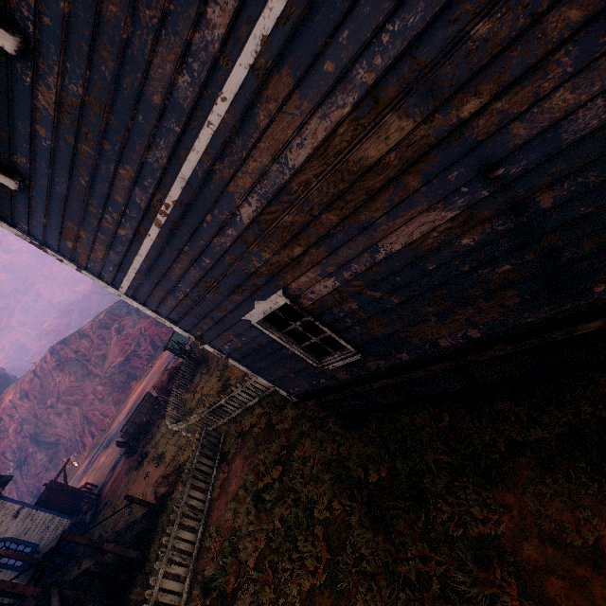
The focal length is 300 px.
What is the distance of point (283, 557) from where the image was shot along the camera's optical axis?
5711 mm

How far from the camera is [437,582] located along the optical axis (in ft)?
12.7

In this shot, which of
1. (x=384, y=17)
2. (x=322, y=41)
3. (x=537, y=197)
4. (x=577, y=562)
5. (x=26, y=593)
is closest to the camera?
(x=384, y=17)

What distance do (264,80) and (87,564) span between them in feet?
43.4

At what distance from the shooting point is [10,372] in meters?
75.8

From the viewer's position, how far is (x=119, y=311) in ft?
157

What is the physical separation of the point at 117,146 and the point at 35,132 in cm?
98

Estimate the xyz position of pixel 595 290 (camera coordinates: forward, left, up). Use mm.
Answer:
(2988, -2881, 126)

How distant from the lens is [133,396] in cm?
3728

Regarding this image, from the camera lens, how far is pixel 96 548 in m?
9.38

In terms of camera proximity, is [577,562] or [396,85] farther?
[577,562]

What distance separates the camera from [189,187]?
3.23 meters

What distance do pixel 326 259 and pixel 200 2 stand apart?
2.35 meters

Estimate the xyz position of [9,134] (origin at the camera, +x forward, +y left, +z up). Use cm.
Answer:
(330, 319, 183)

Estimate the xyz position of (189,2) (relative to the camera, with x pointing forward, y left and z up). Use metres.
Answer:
(2.12, 0.79, 2.10)

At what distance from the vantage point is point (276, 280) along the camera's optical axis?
398 centimetres

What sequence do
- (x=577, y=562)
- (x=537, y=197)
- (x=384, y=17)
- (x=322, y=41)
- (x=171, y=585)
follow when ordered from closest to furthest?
(x=384, y=17), (x=322, y=41), (x=537, y=197), (x=577, y=562), (x=171, y=585)

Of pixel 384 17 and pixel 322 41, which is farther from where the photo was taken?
pixel 322 41

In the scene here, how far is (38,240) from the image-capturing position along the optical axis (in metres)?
4.59

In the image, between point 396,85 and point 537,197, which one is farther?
point 537,197

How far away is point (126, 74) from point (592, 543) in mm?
6335

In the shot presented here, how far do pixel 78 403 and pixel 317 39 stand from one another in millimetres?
54915

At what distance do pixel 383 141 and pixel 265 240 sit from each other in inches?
63.7
